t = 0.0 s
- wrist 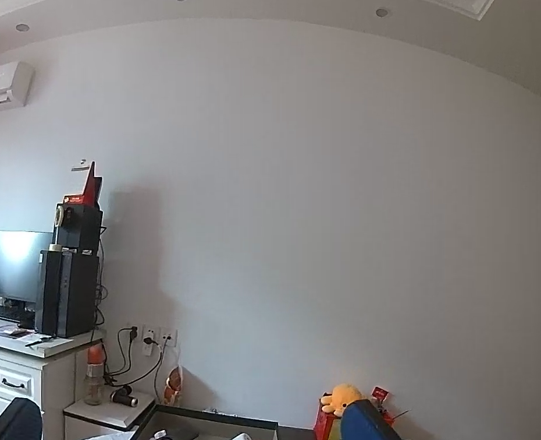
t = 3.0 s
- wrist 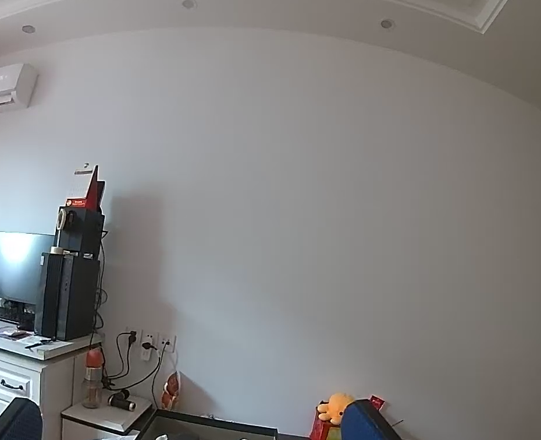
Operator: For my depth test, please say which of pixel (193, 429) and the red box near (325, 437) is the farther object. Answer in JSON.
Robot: {"estimate": "red box near (325, 437)"}
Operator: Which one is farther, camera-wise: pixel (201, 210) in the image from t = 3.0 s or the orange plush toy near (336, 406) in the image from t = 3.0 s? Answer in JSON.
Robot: {"estimate": "pixel (201, 210) in the image from t = 3.0 s"}
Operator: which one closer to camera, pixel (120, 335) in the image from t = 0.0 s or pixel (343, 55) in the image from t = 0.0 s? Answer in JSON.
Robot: {"estimate": "pixel (120, 335) in the image from t = 0.0 s"}
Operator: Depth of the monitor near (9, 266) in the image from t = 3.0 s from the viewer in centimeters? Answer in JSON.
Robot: {"estimate_cm": 146}
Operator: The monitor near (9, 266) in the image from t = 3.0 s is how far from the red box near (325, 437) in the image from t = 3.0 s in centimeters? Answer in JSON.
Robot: {"estimate_cm": 174}
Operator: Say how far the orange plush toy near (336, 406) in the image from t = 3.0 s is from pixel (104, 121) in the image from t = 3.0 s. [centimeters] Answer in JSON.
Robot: {"estimate_cm": 187}
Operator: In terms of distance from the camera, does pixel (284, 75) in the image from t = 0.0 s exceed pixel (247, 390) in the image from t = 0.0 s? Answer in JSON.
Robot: {"estimate": true}
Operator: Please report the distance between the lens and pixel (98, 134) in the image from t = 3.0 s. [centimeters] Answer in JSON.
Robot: {"estimate_cm": 181}
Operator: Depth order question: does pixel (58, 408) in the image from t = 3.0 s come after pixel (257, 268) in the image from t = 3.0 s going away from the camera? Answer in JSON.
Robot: {"estimate": false}
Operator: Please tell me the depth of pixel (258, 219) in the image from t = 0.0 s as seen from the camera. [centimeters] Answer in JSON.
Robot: {"estimate_cm": 170}
